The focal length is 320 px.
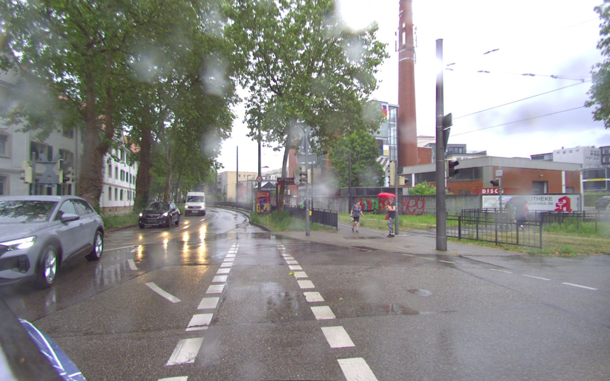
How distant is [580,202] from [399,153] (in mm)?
37535

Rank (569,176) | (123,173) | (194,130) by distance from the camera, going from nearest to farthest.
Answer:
(194,130) < (569,176) < (123,173)

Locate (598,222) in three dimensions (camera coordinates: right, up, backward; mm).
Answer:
(15635, -1685, -16601)

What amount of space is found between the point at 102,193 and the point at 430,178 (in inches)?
1295

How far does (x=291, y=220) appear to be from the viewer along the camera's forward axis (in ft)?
60.9

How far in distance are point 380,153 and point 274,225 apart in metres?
38.4

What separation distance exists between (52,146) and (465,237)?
33.3m

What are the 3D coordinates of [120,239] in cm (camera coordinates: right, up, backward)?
(-747, -201, -1319)

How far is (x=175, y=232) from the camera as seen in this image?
54.4ft

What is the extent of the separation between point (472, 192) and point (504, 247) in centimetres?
1904

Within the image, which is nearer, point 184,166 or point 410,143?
point 184,166

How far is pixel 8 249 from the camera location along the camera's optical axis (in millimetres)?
4949

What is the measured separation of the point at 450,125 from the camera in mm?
10139

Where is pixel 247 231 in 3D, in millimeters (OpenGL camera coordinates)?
(-2761, -2171, -16717)

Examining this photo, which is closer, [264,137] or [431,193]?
[264,137]

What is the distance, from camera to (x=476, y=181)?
27.4 m

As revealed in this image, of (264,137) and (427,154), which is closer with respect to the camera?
(264,137)

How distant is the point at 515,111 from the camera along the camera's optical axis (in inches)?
690

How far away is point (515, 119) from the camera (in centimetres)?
1771

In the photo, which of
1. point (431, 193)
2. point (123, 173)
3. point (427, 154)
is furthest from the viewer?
point (427, 154)

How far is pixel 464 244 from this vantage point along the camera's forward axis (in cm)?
1139

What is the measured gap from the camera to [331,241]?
40.1ft

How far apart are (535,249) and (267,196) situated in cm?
1914
